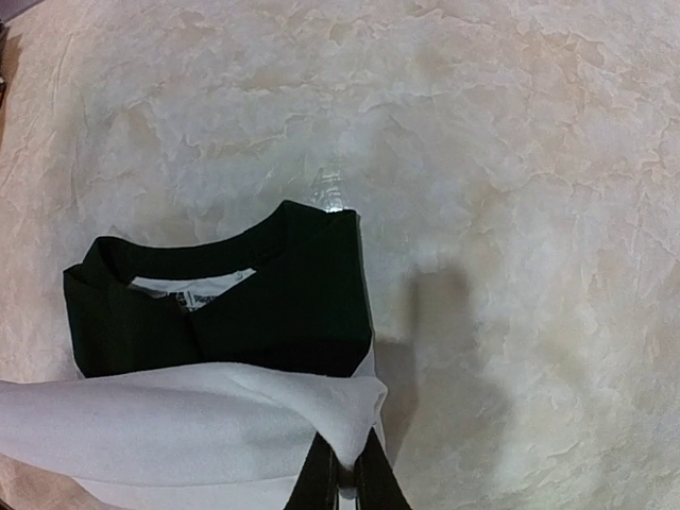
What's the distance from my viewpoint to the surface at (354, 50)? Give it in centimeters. 23.1 cm
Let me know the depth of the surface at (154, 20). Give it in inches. 9.9 in
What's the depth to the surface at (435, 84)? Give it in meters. 0.225 m
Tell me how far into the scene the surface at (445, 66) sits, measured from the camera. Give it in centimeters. 22.4 cm
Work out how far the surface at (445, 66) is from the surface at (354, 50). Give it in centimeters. 6.6 cm
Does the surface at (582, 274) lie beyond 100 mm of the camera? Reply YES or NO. YES
